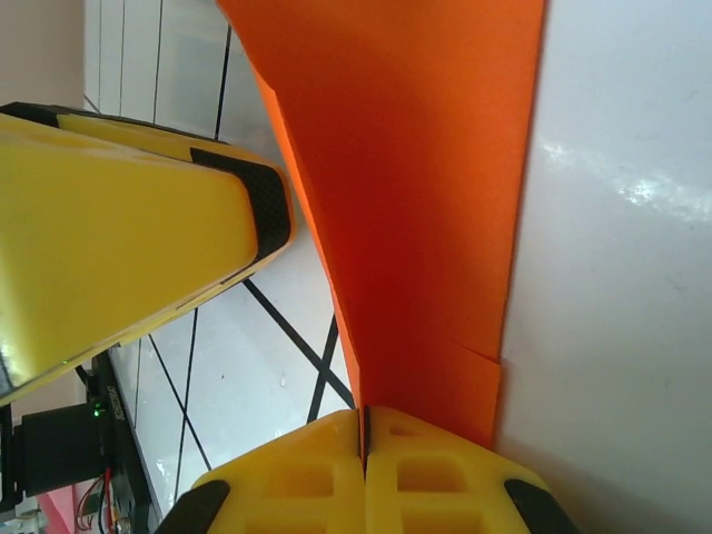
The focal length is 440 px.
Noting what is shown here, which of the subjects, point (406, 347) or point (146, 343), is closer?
point (406, 347)

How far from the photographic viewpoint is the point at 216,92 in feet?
0.571

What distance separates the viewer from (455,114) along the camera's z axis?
0.076 m

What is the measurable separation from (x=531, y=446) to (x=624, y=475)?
14 mm

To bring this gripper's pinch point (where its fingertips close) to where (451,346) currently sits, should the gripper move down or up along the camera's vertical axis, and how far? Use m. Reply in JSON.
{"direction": "up", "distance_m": 0.021}

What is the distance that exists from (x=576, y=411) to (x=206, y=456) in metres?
0.183

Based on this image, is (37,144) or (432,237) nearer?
(37,144)

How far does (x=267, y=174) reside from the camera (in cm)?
8.9

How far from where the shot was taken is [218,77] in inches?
6.74

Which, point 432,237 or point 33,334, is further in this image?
point 432,237

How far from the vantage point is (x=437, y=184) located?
80 mm

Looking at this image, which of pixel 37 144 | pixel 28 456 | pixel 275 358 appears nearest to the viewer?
pixel 37 144

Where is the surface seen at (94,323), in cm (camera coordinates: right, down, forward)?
(-3.7, 0.7, 6.2)

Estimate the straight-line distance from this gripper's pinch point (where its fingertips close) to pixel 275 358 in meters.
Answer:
0.058

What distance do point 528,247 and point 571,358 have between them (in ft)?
0.060

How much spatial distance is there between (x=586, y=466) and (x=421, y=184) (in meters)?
0.054

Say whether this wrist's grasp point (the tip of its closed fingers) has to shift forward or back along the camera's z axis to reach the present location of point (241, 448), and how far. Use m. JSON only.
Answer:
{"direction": "forward", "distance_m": 0.075}

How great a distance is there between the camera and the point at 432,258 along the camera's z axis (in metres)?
0.083

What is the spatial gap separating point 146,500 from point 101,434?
0.080 m

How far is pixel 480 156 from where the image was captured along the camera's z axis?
0.242 ft

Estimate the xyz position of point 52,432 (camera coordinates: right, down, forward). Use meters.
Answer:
(-0.233, 0.124, 0.335)

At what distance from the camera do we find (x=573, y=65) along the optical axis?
64mm

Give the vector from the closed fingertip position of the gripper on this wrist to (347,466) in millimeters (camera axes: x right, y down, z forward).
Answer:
(-3, -4, -26)

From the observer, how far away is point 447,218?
0.079 metres

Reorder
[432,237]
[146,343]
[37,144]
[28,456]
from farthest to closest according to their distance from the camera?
[28,456], [146,343], [432,237], [37,144]

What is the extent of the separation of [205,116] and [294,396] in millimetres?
123

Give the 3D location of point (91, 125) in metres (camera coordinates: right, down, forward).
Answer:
(-0.061, -0.034, 0.101)
